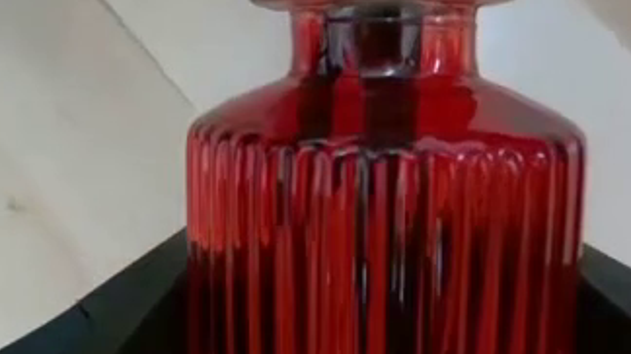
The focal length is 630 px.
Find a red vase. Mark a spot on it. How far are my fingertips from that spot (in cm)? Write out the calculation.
Where the fingertips would meet: at (366, 249), depth ≈ 10.9 cm
Red vase: at (384, 177), depth ≈ 6.6 cm
Forward = object depth - fingertip depth = 6.6 - 10.9 = -4.3 cm
Right of the fingertips ≈ -0.2 cm
Down from the fingertips ≈ -1.5 cm
Distance = √(forward² + right² + down²) = √((-4.3)² + (-0.2)² + (-1.5)²) = 4.6 cm
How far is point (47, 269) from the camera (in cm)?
15.2
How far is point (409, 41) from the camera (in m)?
0.077
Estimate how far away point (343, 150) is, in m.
0.067
